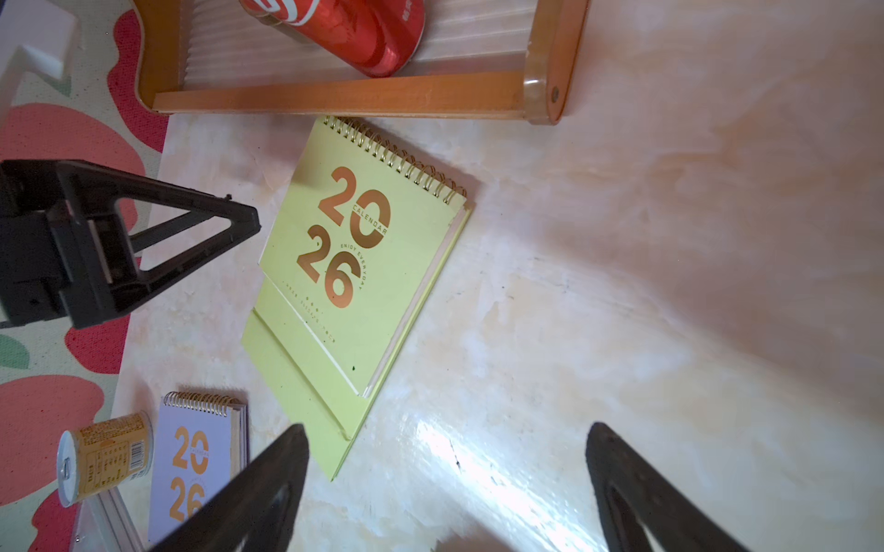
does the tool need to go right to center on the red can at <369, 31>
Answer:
no
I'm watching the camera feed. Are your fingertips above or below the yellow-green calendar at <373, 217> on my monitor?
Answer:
The fingertips appear below the yellow-green calendar at <373, 217> in the image.
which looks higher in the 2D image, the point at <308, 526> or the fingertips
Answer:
The fingertips are higher in the 2D image.
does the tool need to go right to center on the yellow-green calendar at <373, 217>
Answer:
no
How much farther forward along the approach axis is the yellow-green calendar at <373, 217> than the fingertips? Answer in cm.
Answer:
The remaining forward travel before the fingers are even with the yellow-green calendar at <373, 217> is 13.6 centimetres.
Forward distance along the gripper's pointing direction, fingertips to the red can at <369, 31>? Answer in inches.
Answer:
The fingertips would come level with the red can at <369, 31> after a forward move of 6.1 inches.
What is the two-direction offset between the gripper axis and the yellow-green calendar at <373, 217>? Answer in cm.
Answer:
To center the yellow-green calendar at <373, 217> on the tool axis, the gripper moves 4.8 centimetres to the left and 2.4 centimetres up.
